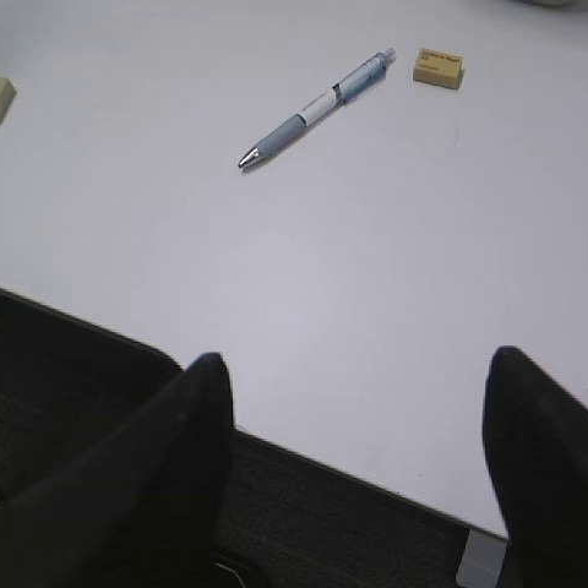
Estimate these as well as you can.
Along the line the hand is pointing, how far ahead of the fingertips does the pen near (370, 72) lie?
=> About 34.5 cm
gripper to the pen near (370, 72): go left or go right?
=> Right
